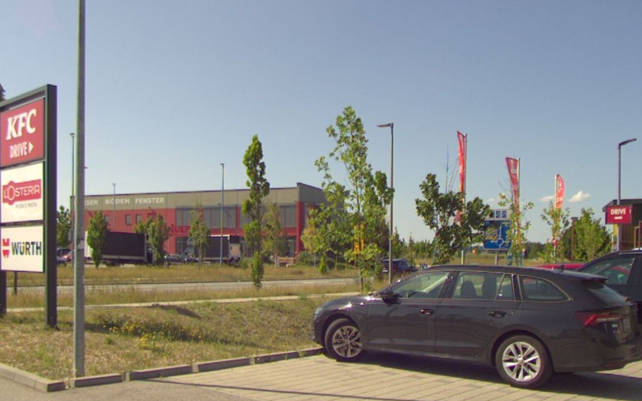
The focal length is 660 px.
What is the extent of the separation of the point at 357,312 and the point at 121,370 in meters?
3.50

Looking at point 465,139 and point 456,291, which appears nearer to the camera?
point 456,291

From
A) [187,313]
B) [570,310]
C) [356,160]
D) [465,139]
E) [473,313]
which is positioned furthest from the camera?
[465,139]

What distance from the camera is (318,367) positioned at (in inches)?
350

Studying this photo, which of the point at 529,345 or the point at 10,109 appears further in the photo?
the point at 10,109

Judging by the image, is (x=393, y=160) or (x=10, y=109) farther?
(x=393, y=160)

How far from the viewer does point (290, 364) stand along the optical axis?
9.18m

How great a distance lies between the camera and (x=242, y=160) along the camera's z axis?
91.2ft

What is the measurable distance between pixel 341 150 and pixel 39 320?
31.6 feet

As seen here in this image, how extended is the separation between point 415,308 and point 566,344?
6.59 feet

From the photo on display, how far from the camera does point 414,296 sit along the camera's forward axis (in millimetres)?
9138

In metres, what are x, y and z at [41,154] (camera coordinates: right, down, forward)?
(-5.28, -0.85, 12.03)

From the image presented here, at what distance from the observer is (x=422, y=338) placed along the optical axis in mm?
9048

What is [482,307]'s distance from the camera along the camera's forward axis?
8.55m

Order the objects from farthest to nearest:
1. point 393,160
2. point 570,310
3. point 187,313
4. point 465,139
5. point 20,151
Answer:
1. point 393,160
2. point 465,139
3. point 187,313
4. point 20,151
5. point 570,310

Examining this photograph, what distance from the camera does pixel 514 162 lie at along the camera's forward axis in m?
32.4

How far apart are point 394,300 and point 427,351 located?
31.9 inches

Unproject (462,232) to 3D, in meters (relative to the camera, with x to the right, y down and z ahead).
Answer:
(4.84, 1.09, 23.27)

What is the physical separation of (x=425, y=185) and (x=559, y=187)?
19162 millimetres

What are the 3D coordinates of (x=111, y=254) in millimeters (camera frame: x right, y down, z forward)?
(-19123, 4633, 58156)

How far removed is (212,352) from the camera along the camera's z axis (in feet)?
32.3

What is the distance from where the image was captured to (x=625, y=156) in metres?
25.0

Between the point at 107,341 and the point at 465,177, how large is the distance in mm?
17519
